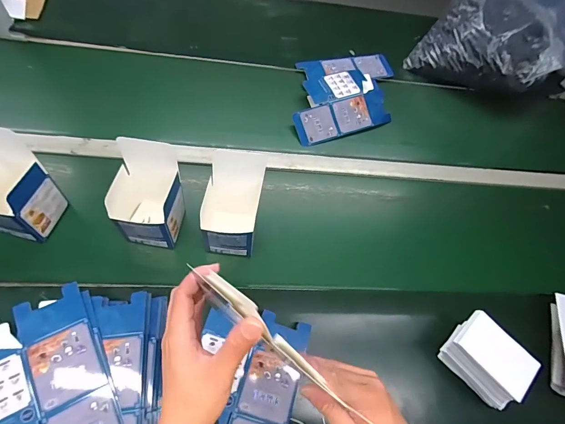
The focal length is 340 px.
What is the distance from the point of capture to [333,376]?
288 mm

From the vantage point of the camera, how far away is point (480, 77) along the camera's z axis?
2.608 ft

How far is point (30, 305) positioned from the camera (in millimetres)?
451

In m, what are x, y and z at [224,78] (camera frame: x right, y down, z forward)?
(-0.149, -0.344, 0.881)

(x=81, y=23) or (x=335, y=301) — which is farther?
(x=81, y=23)

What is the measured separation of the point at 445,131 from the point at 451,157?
9.2cm

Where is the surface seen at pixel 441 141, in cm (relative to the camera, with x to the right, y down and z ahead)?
(49.2, -21.9, 105.3)

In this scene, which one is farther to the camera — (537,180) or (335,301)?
(537,180)

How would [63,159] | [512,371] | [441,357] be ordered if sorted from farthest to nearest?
[63,159] → [441,357] → [512,371]

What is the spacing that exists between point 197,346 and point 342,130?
23.44 inches

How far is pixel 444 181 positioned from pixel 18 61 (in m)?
0.982

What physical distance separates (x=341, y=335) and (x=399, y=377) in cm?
12.8

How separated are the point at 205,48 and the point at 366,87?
39.1 cm

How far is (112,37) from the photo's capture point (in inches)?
30.33

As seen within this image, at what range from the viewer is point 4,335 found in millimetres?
436

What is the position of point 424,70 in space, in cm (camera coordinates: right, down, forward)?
(35.4, -35.3, 85.1)

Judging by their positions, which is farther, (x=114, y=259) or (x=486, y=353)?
(x=114, y=259)

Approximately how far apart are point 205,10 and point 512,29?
711 millimetres

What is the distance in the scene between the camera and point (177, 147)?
64.7cm

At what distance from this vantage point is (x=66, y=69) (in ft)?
2.701

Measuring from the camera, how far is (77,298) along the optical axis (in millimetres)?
464

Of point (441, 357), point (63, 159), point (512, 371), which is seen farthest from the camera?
point (63, 159)

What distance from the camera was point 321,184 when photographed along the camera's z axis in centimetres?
69.9
